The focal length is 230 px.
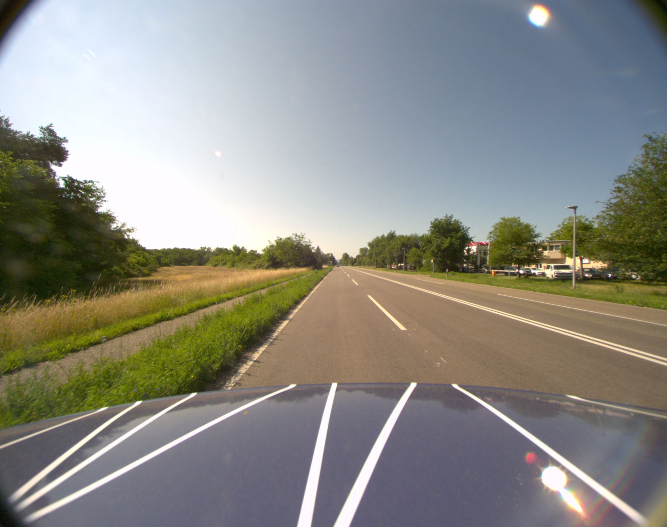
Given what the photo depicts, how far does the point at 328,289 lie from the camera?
15.5 m

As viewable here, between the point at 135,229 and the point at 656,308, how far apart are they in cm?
4691

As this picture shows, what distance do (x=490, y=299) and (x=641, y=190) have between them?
1537 centimetres

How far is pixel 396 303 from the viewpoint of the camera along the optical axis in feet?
31.1

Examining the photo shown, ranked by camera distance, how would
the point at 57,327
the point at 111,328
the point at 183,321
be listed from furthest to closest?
the point at 183,321
the point at 111,328
the point at 57,327

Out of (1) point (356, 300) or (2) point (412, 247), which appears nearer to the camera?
(1) point (356, 300)

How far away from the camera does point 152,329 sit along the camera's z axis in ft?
22.4

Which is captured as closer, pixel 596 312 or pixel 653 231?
pixel 596 312

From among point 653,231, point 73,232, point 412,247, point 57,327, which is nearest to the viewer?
point 57,327

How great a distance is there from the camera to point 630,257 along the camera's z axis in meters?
14.0

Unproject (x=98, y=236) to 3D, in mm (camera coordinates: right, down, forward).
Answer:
(-21601, -2674, 21396)

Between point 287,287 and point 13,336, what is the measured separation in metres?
10.9

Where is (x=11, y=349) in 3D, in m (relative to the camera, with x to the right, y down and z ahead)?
(-6.48, 1.66, 4.69)

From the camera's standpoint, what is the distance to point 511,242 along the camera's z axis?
85.2ft

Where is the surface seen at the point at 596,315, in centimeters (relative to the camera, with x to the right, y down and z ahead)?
(820, 155, 735)

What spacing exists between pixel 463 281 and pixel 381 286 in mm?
9306

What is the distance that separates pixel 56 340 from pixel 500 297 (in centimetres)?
1553

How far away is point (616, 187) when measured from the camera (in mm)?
15208

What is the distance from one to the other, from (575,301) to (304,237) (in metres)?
58.7

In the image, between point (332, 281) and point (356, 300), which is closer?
point (356, 300)

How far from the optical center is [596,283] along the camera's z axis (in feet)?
75.5

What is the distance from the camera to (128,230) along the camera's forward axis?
104ft

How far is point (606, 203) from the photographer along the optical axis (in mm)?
17347
